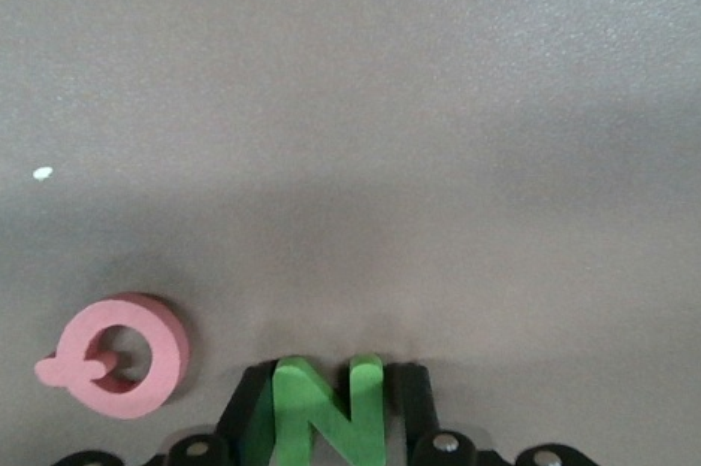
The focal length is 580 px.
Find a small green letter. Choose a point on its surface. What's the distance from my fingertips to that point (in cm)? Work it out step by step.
Where the fingertips would meet: at (335, 396), depth ~ 16.4 cm
Small green letter: at (305, 401), depth ~ 15.0 cm
Forward = object depth - fingertip depth = 15.0 - 16.4 = -1.4 cm
Right of the fingertips ~ -0.7 cm
Down from the fingertips ~ -0.4 cm
Distance = sqrt(forward**2 + right**2 + down**2) = sqrt((-1.4)**2 + (-0.7)**2 + (-0.4)**2) = 1.6 cm
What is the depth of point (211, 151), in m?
0.154
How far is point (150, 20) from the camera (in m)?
0.151
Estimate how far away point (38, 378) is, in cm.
16.1
